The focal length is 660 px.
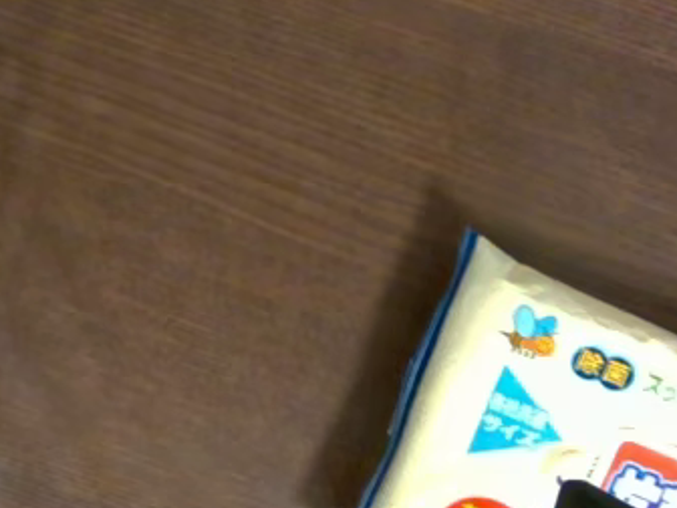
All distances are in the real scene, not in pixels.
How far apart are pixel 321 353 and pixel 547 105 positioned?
0.126 m

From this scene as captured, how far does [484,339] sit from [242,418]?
96 millimetres

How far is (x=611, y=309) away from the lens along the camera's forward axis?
0.246m

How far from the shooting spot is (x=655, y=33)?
267mm

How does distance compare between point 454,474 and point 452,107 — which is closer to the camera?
point 454,474

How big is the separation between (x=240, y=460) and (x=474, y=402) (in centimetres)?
9.3

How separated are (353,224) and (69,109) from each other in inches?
4.76

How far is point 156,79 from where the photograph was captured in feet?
0.826

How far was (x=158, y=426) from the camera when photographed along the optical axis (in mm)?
253

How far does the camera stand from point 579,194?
265 millimetres

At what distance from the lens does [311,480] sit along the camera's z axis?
258 millimetres

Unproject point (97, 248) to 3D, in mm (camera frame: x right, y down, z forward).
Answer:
(-96, -2, 250)

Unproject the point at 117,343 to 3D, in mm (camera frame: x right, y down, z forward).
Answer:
(-88, 36, 251)

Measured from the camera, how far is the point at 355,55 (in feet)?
0.847

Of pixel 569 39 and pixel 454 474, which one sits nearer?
pixel 454 474

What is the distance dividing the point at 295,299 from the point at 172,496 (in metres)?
0.095

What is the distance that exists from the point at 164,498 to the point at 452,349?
0.128m

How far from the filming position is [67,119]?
0.249 m

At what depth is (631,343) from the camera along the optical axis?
0.781ft

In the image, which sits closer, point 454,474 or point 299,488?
point 454,474

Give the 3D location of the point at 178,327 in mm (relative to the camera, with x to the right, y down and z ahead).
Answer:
(-64, 29, 253)
